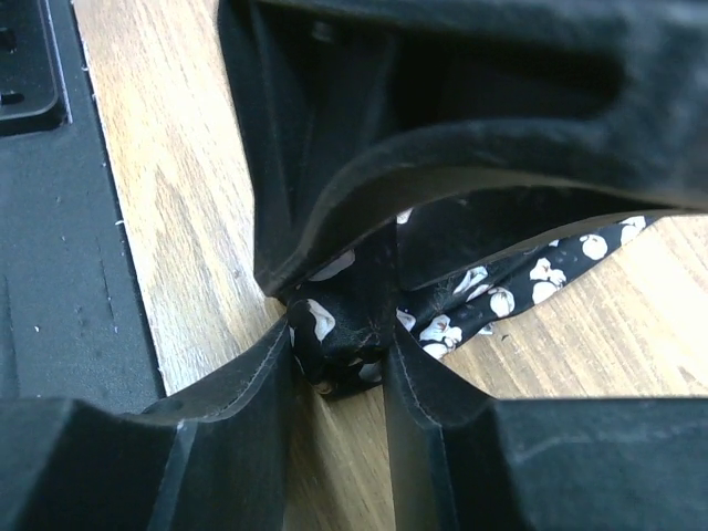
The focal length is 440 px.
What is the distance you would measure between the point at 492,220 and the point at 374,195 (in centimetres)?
6.7

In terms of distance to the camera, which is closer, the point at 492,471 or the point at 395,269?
the point at 492,471

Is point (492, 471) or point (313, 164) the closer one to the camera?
point (492, 471)

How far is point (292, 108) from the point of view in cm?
8.8

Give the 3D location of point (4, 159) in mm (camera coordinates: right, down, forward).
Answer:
(-138, -42, 168)

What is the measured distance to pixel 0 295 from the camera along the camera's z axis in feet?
0.473

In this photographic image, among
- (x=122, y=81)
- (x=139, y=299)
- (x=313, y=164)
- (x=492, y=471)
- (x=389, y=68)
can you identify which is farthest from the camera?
(x=122, y=81)

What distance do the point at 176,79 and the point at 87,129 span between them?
0.151ft

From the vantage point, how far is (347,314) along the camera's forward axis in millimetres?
108

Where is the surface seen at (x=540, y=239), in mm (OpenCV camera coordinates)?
(47, -7, 112)

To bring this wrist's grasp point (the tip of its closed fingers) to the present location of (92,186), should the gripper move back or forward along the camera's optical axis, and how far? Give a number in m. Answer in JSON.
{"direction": "forward", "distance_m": 0.021}

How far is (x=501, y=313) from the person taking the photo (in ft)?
0.539

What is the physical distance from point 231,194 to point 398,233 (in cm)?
7.4

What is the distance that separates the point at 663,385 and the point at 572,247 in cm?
6.3

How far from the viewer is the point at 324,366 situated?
0.363 feet

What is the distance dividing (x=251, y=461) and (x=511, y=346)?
120mm

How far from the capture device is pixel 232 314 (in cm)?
15.4

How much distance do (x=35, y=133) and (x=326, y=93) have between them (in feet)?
0.524

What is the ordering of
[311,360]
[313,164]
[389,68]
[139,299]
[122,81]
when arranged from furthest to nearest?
[122,81] → [139,299] → [311,360] → [313,164] → [389,68]

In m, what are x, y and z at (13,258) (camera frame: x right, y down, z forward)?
(-0.121, -0.003, 0.151)

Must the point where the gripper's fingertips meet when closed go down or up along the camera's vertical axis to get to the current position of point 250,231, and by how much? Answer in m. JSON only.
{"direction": "up", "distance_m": 0.034}

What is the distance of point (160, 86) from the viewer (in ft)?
0.647

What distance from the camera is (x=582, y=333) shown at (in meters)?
0.172

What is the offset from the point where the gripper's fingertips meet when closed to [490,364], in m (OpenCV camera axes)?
(0.055, 0.016, 0.011)

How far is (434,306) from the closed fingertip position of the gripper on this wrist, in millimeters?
35

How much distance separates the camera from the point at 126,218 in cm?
16.5

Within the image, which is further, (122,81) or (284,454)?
(122,81)
